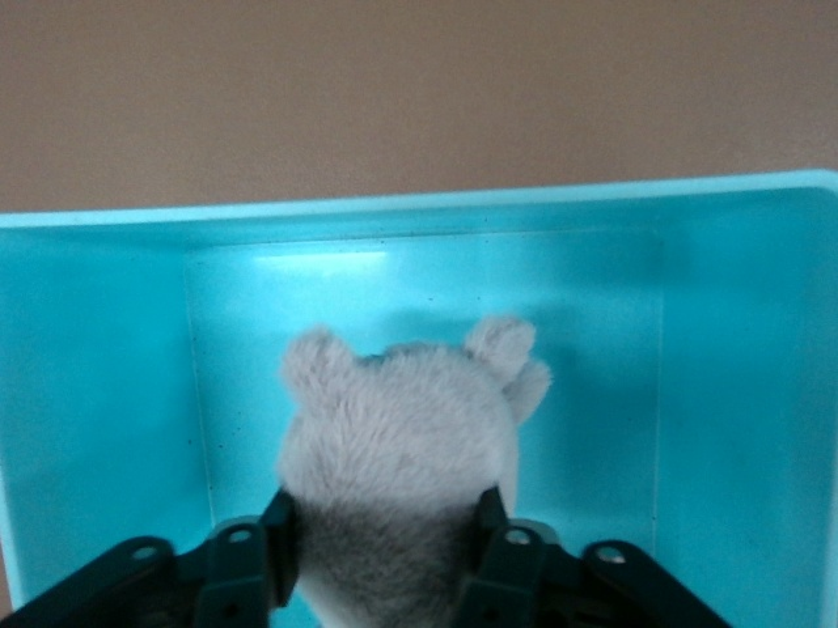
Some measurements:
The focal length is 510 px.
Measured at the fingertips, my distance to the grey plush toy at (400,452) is 1.7 inches.
